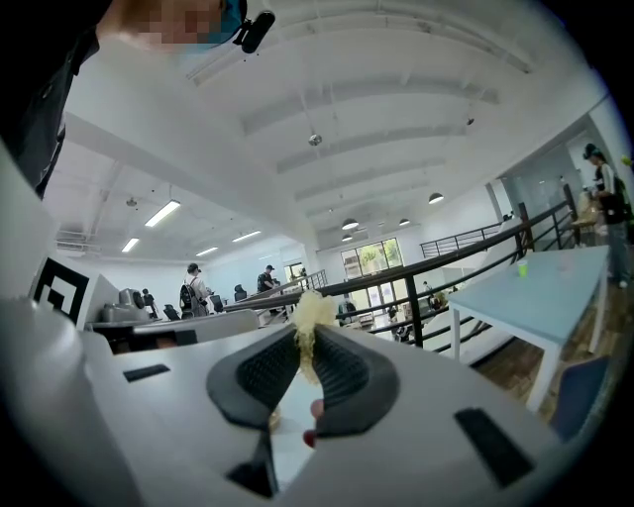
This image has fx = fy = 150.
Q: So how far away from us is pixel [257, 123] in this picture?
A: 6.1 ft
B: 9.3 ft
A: A
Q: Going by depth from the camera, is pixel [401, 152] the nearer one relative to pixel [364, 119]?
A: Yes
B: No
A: B
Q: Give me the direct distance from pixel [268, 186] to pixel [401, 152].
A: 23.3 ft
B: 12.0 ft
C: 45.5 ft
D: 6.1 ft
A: B
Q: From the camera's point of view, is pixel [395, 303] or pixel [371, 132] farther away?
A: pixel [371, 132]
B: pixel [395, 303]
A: A
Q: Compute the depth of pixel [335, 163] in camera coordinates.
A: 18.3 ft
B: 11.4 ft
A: B
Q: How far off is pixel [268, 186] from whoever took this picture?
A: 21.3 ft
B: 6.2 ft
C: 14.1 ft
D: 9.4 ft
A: D
